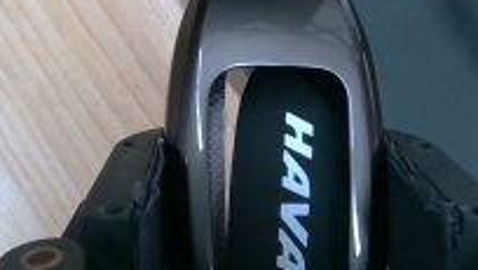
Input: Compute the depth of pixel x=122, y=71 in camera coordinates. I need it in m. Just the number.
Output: 0.221
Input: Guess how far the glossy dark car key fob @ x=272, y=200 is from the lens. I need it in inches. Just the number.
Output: 3.3
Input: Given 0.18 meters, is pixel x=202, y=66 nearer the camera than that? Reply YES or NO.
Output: YES
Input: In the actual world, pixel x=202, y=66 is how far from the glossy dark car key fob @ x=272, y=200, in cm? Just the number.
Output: 2.4
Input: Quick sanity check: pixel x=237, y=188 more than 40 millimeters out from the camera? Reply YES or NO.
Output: YES
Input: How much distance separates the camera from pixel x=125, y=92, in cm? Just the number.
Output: 22.1
